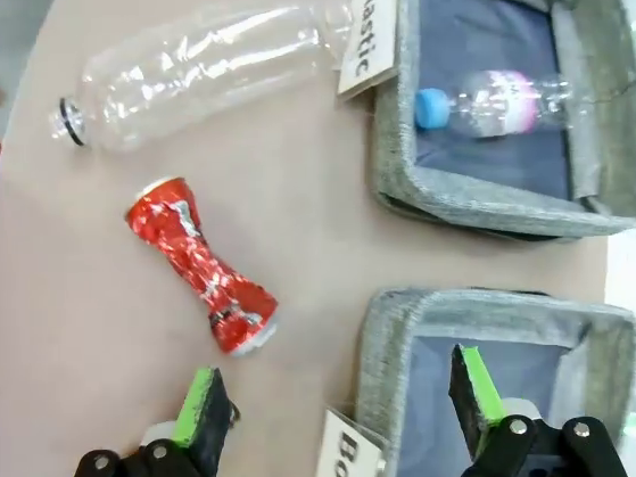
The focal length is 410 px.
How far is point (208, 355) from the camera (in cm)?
30.0
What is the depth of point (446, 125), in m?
0.326
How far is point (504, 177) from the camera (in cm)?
33.5
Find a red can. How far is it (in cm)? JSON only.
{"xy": [203, 266], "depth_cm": 26.0}
